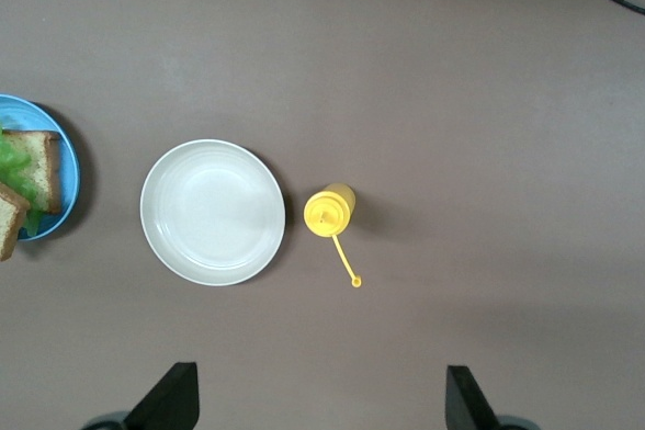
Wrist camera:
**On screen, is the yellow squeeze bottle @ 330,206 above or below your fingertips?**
The yellow squeeze bottle @ 330,206 appears above the fingertips in the picture.

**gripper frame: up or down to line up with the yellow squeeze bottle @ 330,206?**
Shift up.

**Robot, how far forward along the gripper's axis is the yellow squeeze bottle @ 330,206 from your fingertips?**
27 cm more.

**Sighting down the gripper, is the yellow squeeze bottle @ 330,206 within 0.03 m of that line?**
nope

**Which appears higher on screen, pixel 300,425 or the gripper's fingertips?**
The gripper's fingertips are higher in the 2D image.

